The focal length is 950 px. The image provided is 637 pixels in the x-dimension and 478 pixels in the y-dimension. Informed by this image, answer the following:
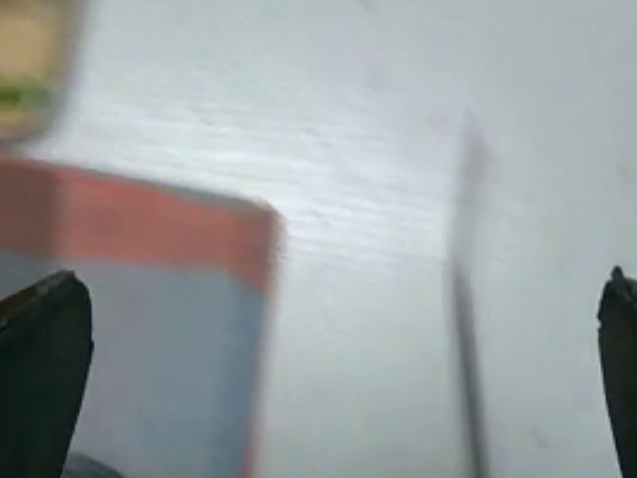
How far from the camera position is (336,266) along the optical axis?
36.9 centimetres

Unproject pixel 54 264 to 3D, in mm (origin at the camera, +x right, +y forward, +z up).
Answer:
(-100, 368, -9)

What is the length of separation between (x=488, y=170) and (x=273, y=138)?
8.6 cm

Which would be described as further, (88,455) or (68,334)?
(88,455)

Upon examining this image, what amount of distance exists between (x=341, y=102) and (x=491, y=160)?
0.209 ft

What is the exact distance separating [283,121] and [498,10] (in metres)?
0.099

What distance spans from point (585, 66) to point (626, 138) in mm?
34

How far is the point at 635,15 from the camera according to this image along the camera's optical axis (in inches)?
14.80

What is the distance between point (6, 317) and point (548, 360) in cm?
27.2

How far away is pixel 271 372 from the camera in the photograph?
14.34 inches

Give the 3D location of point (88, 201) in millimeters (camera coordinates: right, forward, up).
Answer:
(-87, 367, 15)

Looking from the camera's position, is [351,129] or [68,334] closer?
[68,334]

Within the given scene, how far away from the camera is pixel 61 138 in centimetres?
37.5

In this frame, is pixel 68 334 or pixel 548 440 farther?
pixel 548 440

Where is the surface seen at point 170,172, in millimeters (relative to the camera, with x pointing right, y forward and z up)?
(-57, 374, 26)

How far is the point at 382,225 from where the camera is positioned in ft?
1.215

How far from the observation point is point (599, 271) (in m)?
0.366

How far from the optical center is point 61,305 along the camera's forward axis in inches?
5.56

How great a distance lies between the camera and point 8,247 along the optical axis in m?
0.369

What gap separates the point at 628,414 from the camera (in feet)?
0.439

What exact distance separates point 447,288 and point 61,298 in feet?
0.795
